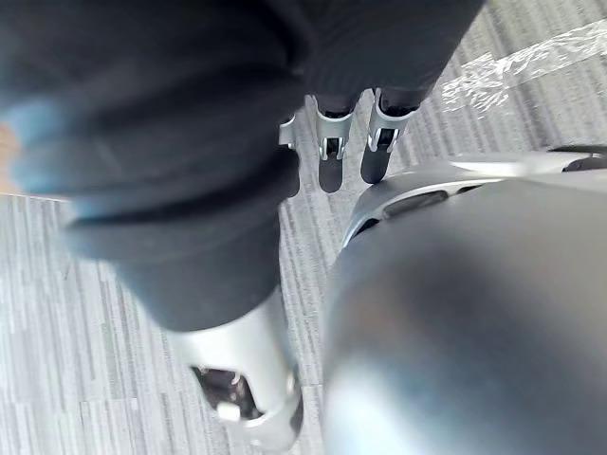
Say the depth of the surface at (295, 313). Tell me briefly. Around 63.7 cm.
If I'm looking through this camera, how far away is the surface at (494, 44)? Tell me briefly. 45.4 cm.
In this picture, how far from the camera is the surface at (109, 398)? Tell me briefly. Depth: 101.1 cm.
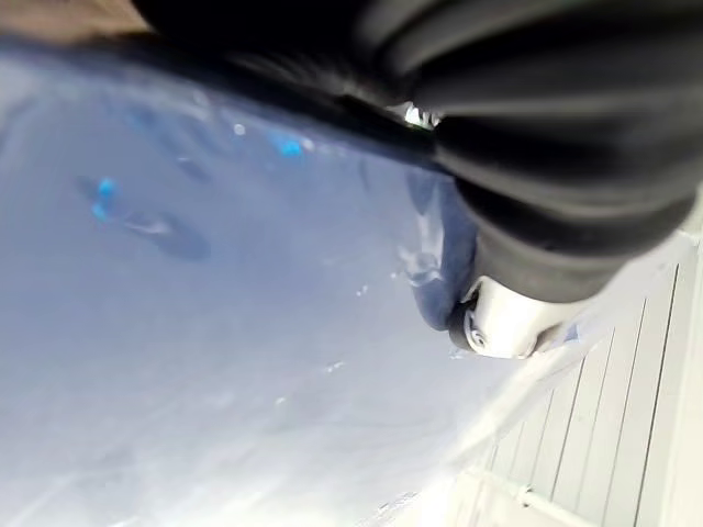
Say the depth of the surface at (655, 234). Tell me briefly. Around 7.3 cm.
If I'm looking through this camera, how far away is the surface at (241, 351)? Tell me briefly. 9.9 cm.
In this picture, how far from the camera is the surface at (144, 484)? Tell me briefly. Depth: 10.5 cm.
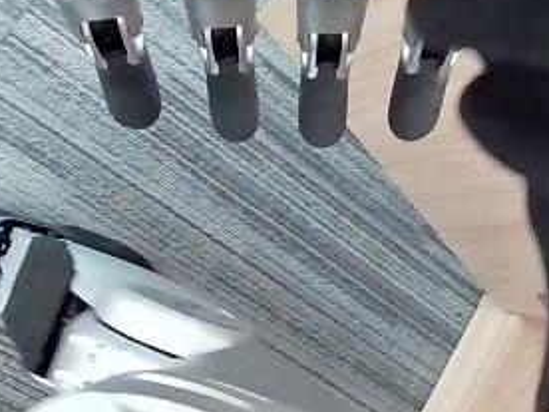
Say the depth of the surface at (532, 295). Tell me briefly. Around 59.6 cm.
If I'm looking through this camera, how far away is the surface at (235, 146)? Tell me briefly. 63.4 cm.
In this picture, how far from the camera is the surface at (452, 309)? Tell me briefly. Depth: 71.1 cm.
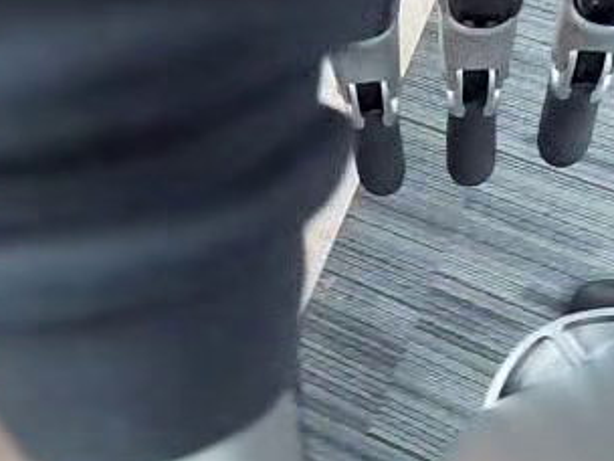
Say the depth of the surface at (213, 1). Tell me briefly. Around 4.7 cm.
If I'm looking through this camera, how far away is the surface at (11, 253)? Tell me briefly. 5.0 cm.
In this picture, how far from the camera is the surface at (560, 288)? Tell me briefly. Depth: 54.5 cm.
